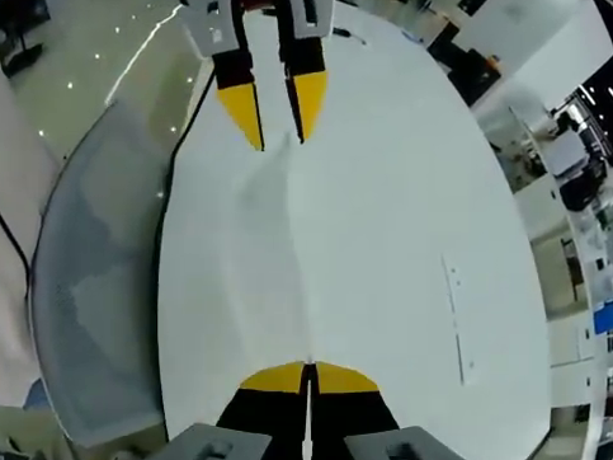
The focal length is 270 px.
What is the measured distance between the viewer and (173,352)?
0.309 metres

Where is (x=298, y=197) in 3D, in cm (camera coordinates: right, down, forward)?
(-1.4, -5.9, 48.3)

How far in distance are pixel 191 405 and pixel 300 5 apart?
0.436m

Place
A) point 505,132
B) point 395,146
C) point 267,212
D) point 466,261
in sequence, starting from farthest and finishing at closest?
point 505,132, point 395,146, point 466,261, point 267,212

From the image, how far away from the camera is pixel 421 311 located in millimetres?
478

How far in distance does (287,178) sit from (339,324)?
10.85 inches

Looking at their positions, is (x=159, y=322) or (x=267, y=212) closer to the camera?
(x=159, y=322)

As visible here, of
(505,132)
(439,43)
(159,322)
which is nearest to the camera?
(159,322)

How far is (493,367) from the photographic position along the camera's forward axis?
1.608 feet

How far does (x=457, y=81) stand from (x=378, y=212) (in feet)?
7.970

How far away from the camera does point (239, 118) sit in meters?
0.148

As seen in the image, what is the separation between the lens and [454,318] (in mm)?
504

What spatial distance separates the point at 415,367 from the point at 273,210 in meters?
0.392

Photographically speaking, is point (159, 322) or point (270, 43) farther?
point (270, 43)

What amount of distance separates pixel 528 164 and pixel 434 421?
3.636 metres

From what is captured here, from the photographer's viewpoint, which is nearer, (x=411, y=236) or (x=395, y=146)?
(x=411, y=236)

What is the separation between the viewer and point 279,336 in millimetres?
373

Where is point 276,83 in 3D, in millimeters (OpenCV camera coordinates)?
(-77, -370, 601)

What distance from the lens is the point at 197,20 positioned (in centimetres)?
10.6

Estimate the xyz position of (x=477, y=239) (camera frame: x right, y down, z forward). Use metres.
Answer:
(0.482, 0.026, 0.643)

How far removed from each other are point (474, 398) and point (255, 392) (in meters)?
0.636

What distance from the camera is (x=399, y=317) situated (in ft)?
1.496

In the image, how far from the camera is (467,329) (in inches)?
19.85
